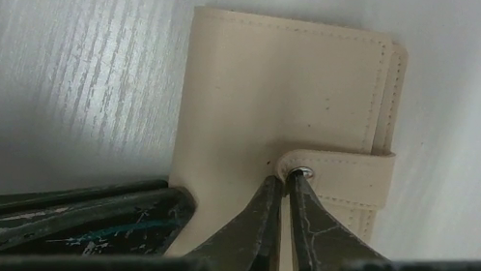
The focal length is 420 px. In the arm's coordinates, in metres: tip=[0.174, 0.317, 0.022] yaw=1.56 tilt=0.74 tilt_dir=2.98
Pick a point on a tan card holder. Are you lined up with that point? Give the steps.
Tan card holder: pixel (292, 86)
Spot straight below the gripper: (279, 171)
Offset right in the picture ≈ 0.003 m
Offset up in the picture ≈ 0.034 m
Picture right, in the arm's axes = (cos(yaw), sin(yaw)) = (cos(1.56), sin(1.56)) = (0.011, 1.000)
Picture up, in the arm's axes = (-sin(yaw), cos(yaw)) = (-1.000, 0.011)
Move = offset right · picture right + offset up · picture up = 0.003 · (0.011, 1.000) + 0.034 · (-1.000, 0.011) = (-0.034, 0.003) m
Goal = tip + move = (0.174, 0.317) + (-0.034, 0.003) = (0.140, 0.320) m
Distance to move = √((-0.034)² + 0.003²) = 0.034 m
Lined up (within 0.02 m)? 0.034 ≥ 0.02, so no
